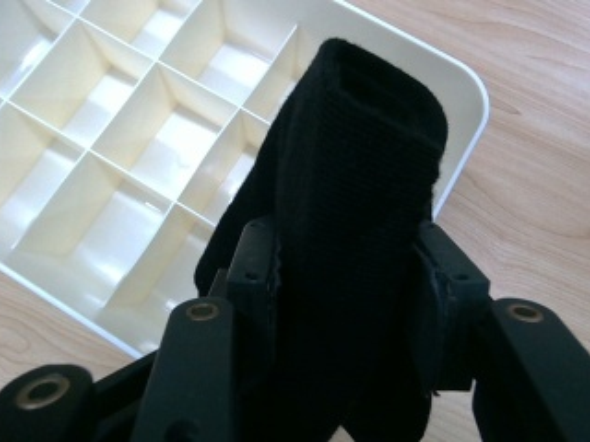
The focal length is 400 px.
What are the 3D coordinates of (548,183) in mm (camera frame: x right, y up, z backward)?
(171, 26, -265)

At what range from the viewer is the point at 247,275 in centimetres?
7.4

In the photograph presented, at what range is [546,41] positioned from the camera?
289 millimetres

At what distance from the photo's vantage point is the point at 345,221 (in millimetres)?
74

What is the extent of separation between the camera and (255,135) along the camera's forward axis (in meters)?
0.25

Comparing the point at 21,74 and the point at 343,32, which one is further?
the point at 21,74

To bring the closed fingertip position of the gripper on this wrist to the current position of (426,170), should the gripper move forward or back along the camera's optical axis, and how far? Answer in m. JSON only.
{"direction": "back", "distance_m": 0.041}

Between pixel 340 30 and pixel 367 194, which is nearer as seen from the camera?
pixel 367 194

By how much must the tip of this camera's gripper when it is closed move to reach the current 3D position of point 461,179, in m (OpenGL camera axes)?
(0.101, 0.034, -0.154)

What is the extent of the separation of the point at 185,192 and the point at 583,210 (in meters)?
0.25

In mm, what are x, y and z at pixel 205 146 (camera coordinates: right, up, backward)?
(-59, 50, -268)

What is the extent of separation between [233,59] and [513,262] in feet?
0.77

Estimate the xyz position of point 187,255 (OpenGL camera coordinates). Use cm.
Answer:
(-6.7, -2.1, -25.1)

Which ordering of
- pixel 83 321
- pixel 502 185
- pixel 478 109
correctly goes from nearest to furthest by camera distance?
pixel 83 321, pixel 478 109, pixel 502 185

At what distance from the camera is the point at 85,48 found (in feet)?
0.85

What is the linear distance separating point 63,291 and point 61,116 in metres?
0.13

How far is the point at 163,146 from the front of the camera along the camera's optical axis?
0.881ft

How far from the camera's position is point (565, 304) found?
0.25 metres

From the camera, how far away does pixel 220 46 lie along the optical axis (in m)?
0.29

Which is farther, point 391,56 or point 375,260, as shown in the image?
point 391,56

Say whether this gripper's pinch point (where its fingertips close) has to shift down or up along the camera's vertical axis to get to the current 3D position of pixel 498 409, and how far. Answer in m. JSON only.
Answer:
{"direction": "down", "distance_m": 0.023}

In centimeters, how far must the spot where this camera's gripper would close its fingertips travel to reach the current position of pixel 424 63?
14.3

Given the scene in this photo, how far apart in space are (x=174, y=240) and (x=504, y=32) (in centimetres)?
27.7

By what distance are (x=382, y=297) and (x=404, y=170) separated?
0.03m

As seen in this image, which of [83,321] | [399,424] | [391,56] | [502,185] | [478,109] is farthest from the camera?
[502,185]

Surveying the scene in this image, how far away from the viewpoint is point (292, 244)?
8.1 centimetres

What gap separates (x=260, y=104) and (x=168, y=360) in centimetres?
21.6
